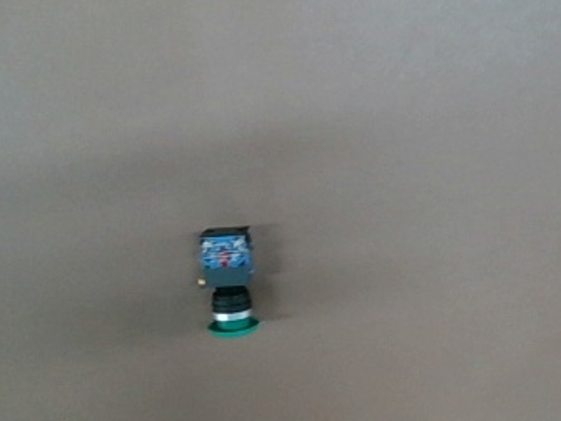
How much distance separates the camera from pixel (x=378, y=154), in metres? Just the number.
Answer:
0.472
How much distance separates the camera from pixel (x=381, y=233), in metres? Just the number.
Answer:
0.486
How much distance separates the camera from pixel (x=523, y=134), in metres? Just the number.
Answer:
0.456
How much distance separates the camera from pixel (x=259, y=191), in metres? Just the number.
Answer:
0.489
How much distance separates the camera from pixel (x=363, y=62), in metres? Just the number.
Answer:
0.459
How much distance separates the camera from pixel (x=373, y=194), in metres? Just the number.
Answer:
0.480
